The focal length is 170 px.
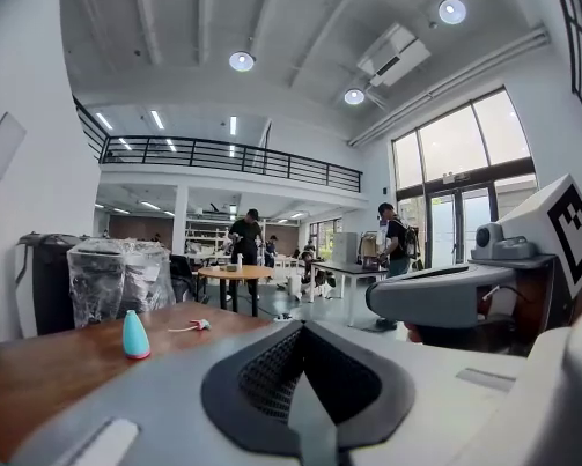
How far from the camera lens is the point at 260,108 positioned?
4086 millimetres

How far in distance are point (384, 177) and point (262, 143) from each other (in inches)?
145.27

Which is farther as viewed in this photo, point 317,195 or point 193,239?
point 317,195

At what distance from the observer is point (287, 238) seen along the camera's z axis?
6.004 metres

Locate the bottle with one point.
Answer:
(135, 337)

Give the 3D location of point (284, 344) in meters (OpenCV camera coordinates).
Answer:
(-0.004, 0.057, 0.081)

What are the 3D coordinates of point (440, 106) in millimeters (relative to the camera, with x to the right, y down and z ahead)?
(3368, -2940, 2687)

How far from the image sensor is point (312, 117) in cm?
459.0

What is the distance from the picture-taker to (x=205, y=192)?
405.4cm

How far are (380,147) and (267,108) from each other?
11.254 feet

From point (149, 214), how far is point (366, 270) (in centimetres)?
628.3

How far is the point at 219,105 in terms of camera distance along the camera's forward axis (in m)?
3.755

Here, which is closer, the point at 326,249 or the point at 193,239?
the point at 193,239

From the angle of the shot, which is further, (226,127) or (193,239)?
(226,127)

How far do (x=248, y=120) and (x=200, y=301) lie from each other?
4683 millimetres

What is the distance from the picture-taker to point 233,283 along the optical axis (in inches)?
90.88

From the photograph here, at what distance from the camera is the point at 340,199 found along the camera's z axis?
4943 millimetres

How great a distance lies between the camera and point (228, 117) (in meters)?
4.244
